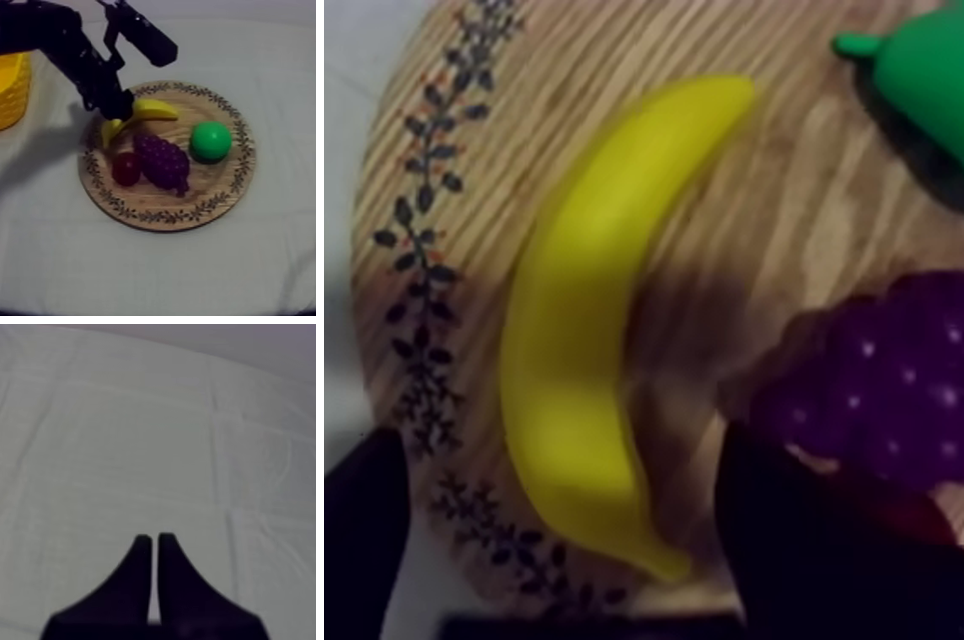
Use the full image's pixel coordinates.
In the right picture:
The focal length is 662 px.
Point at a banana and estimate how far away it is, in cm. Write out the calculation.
Pixel: (612, 306)
Opposite edges: (583, 547), (643, 97)
Size in the image = √((643 - 583)² + (547 - 97)²) = 454 px
Real size ≈ 13.3 cm
Depth = focal length × real size / size in the image = 662 × 13.3 / 454 = 19.4 cm
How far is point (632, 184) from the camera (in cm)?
17.3
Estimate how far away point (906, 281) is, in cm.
18.9
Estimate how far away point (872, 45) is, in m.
0.186
